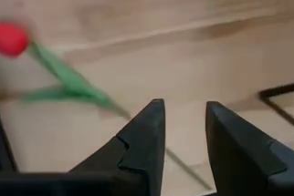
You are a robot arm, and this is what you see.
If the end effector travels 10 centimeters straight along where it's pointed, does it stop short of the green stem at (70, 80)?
Yes
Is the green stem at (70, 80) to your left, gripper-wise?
Yes
